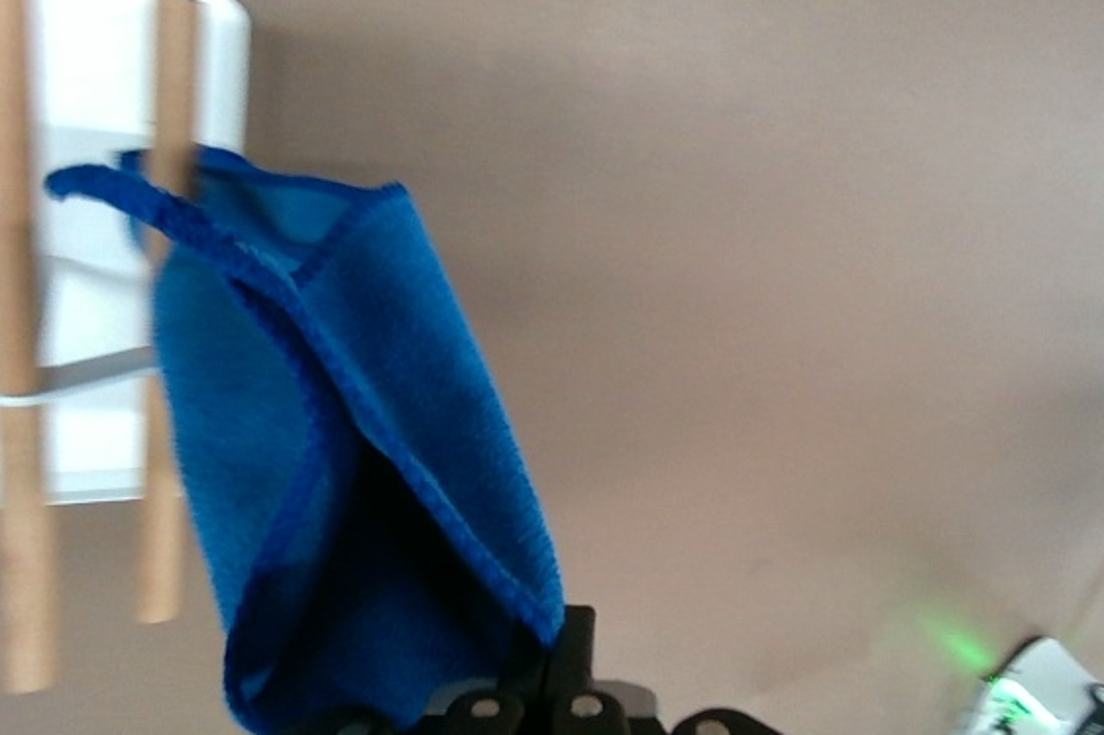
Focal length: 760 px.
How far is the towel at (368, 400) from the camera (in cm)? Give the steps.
Physical size ≈ 7.0 cm
Edge pixels: (182, 466), (482, 361)
Size in pixels = √((482 - 182)² + (466 - 361)²) = 318 px
Depth = focal length × physical size / size in pixels = 760 × 7.0 / 318 = 16.7 cm
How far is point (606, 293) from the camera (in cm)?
48.5
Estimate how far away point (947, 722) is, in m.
1.103
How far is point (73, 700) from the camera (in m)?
0.424
